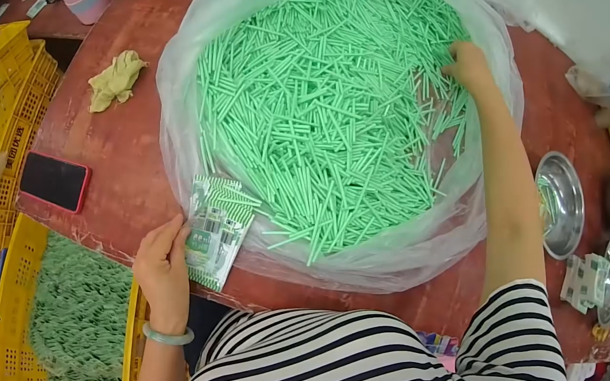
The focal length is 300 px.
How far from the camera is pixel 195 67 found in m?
0.35

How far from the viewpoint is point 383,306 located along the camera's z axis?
1.330 feet

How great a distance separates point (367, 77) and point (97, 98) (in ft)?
1.38

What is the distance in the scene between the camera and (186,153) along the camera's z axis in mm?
372

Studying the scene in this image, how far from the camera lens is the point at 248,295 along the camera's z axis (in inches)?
15.24

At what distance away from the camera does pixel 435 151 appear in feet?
1.47

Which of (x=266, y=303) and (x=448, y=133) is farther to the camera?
(x=448, y=133)

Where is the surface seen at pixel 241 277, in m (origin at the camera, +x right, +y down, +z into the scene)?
(-0.088, 0.120, 0.394)

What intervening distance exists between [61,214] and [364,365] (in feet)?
1.56

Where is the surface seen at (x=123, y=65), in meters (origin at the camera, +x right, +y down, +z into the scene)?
(-0.285, -0.205, 0.381)

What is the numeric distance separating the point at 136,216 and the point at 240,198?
16.2cm

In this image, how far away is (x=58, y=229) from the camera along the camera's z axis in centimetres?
35.7

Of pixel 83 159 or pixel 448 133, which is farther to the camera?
pixel 448 133

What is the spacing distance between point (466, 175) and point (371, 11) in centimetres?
31.0

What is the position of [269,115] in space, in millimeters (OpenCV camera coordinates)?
(-43, -94, 361)

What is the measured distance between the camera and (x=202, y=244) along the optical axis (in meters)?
0.38

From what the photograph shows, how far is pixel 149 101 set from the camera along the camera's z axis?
0.41m

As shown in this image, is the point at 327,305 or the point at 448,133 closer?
the point at 327,305

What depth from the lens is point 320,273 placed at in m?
0.39

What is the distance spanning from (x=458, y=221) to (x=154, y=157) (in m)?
0.46

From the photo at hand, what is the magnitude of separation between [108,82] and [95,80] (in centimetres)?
3.6
